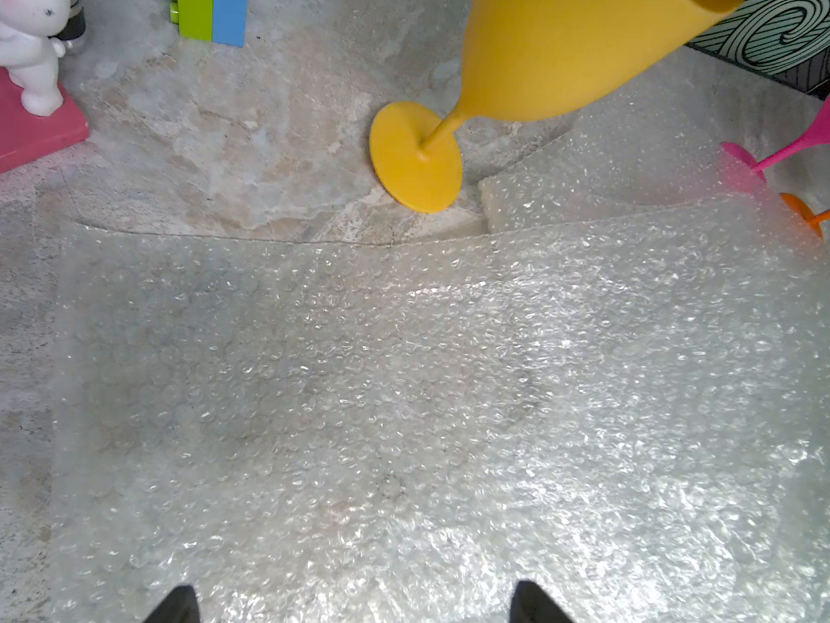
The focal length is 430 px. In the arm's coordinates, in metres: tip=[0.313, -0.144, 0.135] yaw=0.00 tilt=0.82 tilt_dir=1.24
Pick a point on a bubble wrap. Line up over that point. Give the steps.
Bubble wrap: pixel (626, 412)
Where the gripper would land: (271, 539)
Gap right in the image: about 0.234 m
Gap up in the image: about 0.069 m
Image right, in the arm's axes = (cos(yaw), sin(yaw)) = (cos(0.00), sin(0.00)) = (1.000, 0.000)
Image up, in the arm's axes = (-sin(yaw), cos(yaw)) = (0.000, 1.000)
Move = gap right * image right + gap up * image up = 0.234 * (1.000, 0.000) + 0.069 * (0.000, 1.000) = (0.234, 0.069) m
Goal = tip + move = (0.313, -0.144) + (0.234, 0.069) = (0.547, -0.075) m
Distance to move = sqrt(0.234^2 + 0.069^2) = 0.244 m
Already lined up (within 0.02 m)? 0.244 >= 0.02, so no
